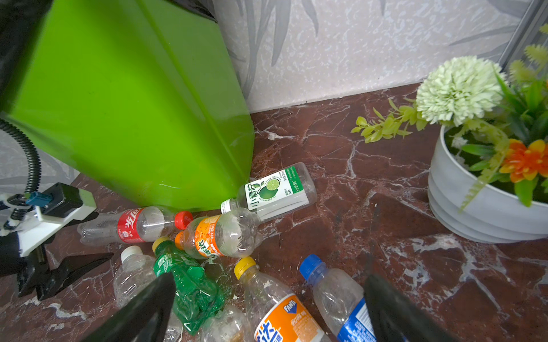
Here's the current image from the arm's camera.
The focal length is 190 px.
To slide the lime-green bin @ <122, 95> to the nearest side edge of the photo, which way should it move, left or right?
Left.

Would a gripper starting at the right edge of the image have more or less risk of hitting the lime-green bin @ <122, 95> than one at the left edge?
Less.

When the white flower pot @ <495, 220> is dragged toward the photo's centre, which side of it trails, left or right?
Right.

